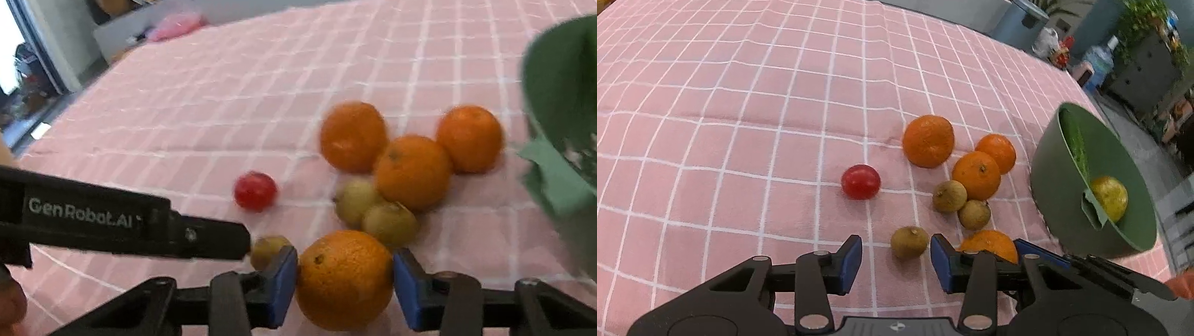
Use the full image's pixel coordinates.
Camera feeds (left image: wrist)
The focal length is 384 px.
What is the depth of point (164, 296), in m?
0.08
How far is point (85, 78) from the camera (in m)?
2.27
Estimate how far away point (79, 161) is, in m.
0.40
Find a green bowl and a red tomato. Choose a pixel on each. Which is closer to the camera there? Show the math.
Green bowl: at (587, 230), depth ≈ 11.4 cm
Red tomato: at (256, 190), depth ≈ 24.3 cm
Comparison: 11.4 < 24.3
Closer to the camera: green bowl
